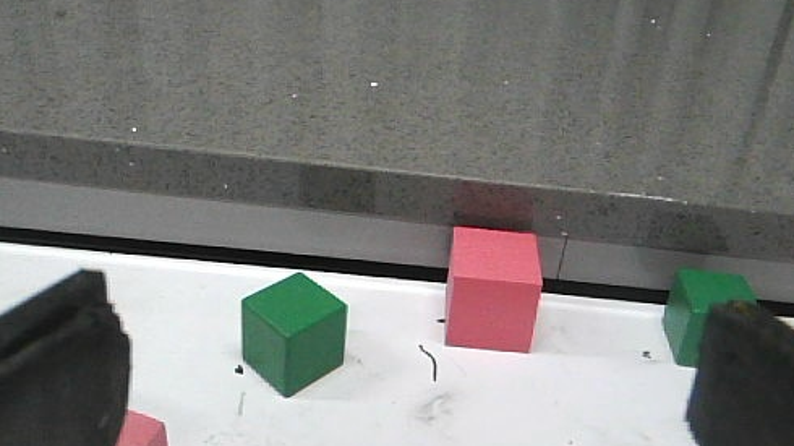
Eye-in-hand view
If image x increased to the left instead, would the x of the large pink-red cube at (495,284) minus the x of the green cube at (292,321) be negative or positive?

Negative.

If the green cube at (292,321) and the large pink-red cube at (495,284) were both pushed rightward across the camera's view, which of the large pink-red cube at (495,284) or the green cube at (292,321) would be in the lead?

The large pink-red cube.

